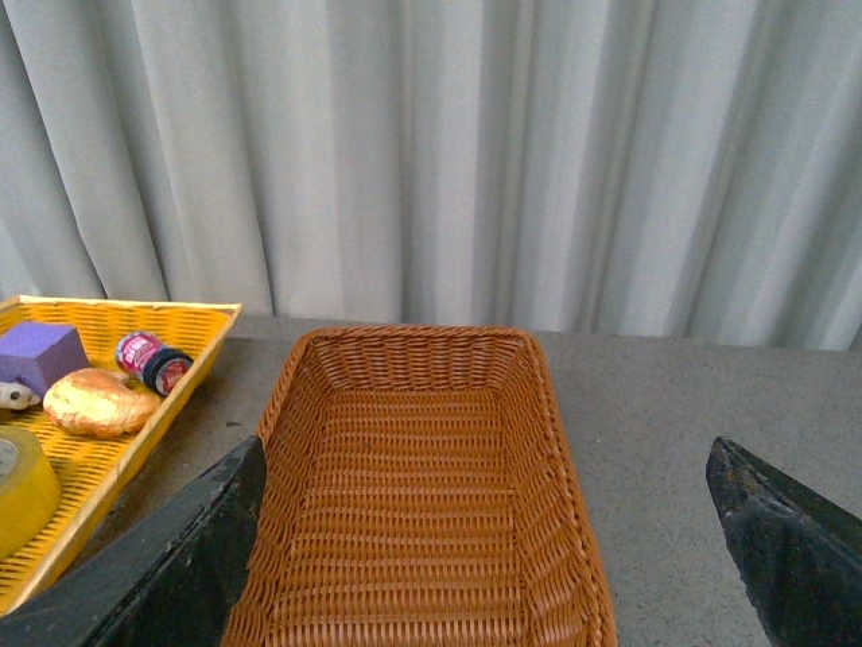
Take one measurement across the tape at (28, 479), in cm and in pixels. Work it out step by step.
True size ≈ 8.5 cm
Edge pixels: (30, 433), (30, 539)
Size in pixels = 539 - 433 = 106 px
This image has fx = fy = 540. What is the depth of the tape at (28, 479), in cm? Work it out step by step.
Distance = focal length × true size / size in pixels = 540 × 8.5 / 106 = 43.3 cm
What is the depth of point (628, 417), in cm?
54.3
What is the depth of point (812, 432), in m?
0.524
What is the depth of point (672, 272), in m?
0.647
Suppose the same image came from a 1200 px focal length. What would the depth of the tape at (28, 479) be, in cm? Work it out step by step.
Distance = focal length × true size / size in pixels = 1200 × 8.5 / 106 = 96.2 cm
